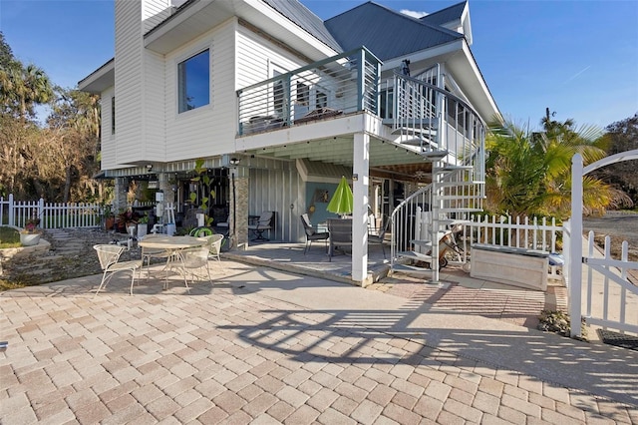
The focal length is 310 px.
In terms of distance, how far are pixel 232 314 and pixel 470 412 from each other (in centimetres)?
301

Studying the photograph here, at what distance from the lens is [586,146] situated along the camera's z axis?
8836 mm

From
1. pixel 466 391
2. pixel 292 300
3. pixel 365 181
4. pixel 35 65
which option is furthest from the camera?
pixel 35 65

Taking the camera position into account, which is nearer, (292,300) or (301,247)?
(292,300)

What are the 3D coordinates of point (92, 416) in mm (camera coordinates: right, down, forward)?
(-1633, 1468, 2252)

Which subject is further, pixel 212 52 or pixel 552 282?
pixel 212 52

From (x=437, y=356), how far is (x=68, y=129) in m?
27.8

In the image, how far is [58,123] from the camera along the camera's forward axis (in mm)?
23375

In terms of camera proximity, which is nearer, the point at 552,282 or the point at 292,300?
the point at 292,300

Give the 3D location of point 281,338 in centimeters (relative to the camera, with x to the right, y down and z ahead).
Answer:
(-43, 144, 356)

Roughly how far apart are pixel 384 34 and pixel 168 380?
42.5ft

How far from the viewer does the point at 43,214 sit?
47.6ft

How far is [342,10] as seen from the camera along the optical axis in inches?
569

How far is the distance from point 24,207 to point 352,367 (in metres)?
16.7

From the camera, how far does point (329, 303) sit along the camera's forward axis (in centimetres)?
478

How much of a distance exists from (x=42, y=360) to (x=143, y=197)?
53.4ft

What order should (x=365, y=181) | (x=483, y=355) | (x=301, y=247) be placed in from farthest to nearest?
1. (x=301, y=247)
2. (x=365, y=181)
3. (x=483, y=355)

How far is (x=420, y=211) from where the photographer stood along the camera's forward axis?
300 inches

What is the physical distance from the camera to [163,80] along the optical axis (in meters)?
10.1

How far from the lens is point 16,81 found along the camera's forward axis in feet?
64.9

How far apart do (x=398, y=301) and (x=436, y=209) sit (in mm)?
2082

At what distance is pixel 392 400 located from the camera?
246cm

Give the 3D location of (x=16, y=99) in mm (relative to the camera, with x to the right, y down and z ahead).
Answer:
(-19875, -7433, 20547)
